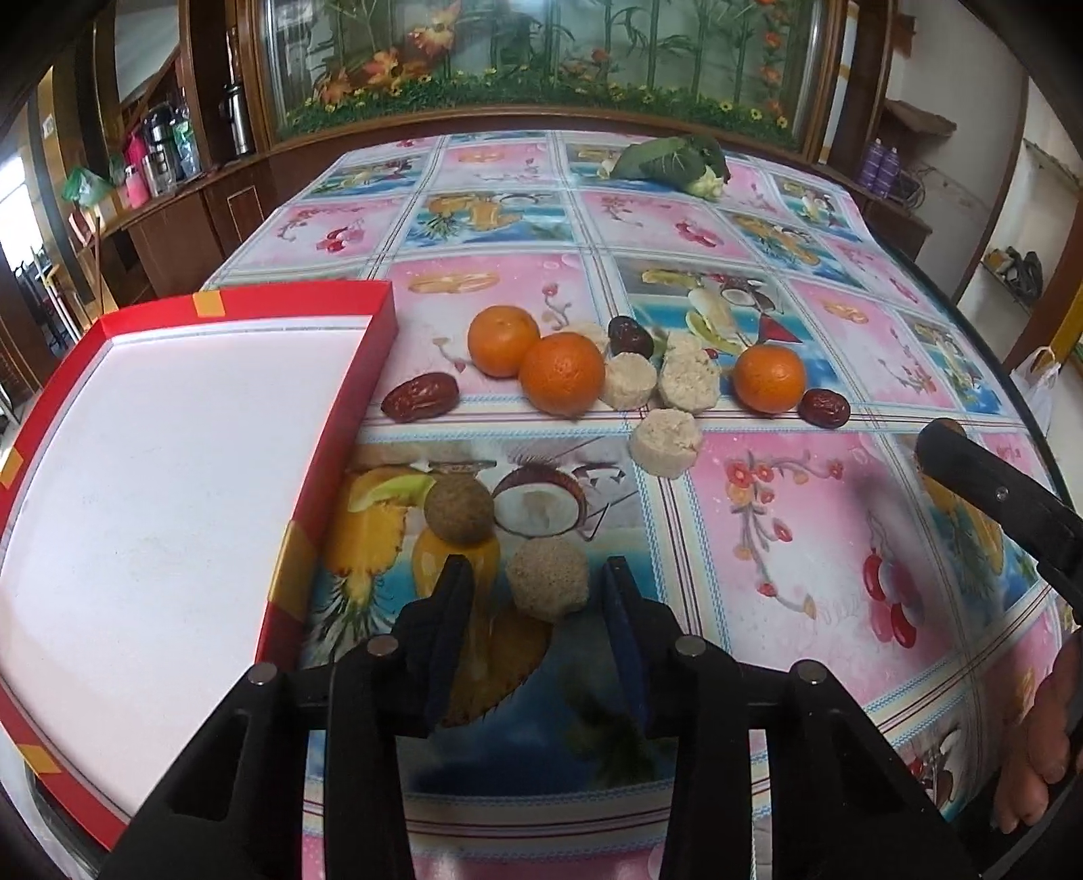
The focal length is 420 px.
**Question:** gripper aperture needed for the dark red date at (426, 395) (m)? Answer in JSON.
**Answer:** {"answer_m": 0.017}

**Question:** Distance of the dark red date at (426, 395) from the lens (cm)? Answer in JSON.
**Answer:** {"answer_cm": 16.1}

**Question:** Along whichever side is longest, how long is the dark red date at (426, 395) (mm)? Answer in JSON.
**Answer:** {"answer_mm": 32}

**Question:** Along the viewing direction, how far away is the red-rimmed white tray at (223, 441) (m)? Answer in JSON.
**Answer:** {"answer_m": 0.147}

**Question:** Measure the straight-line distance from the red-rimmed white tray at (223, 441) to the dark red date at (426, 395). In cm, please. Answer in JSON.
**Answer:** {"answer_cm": 9.8}

